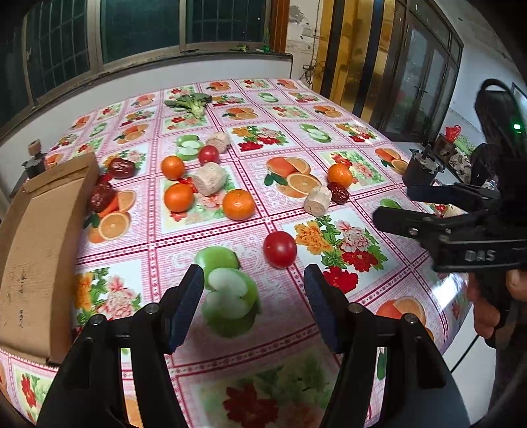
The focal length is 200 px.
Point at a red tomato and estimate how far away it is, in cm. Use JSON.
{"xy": [280, 249], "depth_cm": 16.5}
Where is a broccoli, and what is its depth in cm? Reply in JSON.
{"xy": [193, 102], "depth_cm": 40.8}
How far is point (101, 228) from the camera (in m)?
0.192
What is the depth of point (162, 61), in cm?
91.5
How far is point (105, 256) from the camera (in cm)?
16.9
